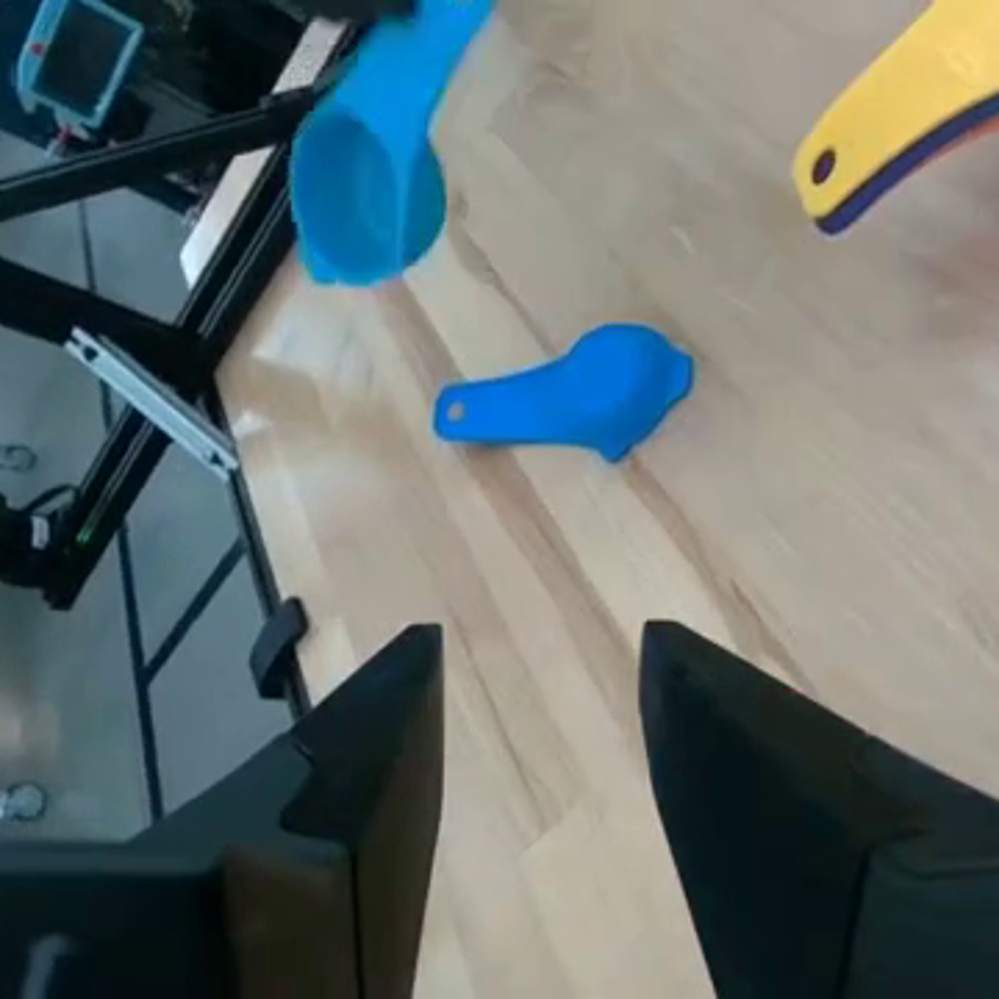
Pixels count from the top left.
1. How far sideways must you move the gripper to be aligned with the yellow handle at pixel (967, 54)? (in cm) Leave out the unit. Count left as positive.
-12.3
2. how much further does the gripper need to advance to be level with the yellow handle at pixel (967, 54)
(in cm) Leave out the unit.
16.2
